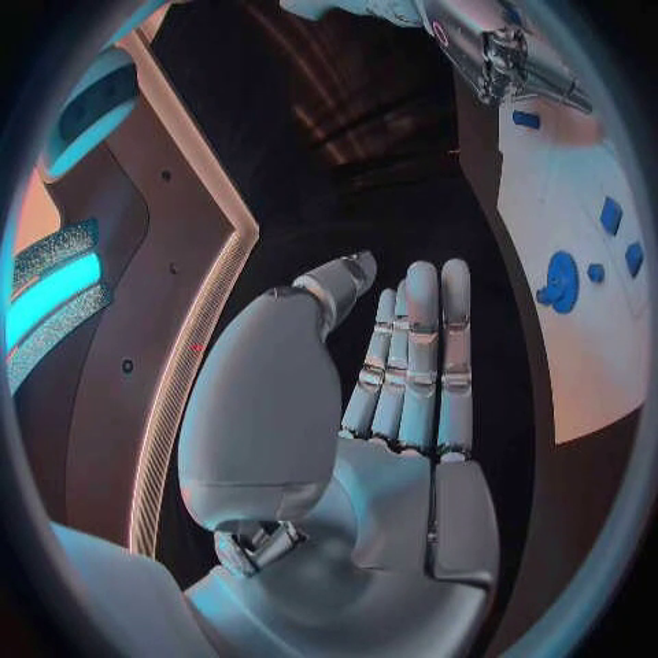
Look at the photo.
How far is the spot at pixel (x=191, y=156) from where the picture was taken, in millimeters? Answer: Around 1036 mm
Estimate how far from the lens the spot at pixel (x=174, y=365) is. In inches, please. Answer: Around 47.6 in
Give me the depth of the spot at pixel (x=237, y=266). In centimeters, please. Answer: Around 161.3 cm
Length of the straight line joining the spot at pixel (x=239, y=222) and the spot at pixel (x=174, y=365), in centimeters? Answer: Around 122.6 cm
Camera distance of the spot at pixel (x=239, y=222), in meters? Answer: Around 1.596 m
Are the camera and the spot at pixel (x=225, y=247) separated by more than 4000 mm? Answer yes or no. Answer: No
